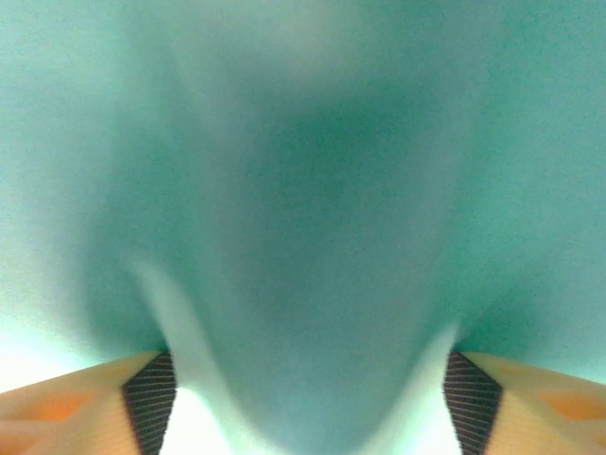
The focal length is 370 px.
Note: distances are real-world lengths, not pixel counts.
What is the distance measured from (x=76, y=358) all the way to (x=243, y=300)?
48 millimetres

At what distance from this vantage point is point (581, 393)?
6.7 centimetres

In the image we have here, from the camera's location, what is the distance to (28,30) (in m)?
0.06

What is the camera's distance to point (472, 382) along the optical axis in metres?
0.08

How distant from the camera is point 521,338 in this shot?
0.09 m

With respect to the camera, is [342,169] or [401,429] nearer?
[342,169]

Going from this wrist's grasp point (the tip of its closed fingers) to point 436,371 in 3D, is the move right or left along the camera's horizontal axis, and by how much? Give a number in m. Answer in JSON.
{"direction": "right", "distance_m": 0.032}

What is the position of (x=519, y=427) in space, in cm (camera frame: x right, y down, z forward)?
(3.6, 3.3, 6.2)

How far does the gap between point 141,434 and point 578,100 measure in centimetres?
10.6

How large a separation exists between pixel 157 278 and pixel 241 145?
36 millimetres

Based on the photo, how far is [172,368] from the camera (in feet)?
0.30

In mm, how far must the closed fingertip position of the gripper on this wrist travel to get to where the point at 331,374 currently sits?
6

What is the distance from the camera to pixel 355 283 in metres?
0.08

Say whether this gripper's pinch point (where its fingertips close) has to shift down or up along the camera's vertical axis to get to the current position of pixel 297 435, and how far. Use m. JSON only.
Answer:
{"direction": "down", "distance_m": 0.023}

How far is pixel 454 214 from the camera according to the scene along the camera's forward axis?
0.07 metres

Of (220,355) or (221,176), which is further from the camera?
(220,355)

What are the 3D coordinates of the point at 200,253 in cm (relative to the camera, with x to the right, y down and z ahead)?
(-2.2, 0.5, 7.9)

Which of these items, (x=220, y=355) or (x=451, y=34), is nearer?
(x=451, y=34)

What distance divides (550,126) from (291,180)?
0.159 ft

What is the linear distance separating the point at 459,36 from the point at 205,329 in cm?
7.9

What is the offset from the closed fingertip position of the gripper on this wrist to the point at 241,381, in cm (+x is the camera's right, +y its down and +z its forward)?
(-1.8, 0.4, 0.3)

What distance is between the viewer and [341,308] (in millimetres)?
85

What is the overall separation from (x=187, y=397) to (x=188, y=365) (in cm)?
1.2

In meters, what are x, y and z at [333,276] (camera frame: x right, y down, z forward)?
(0.006, 0.010, 0.081)

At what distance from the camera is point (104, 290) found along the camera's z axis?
84mm
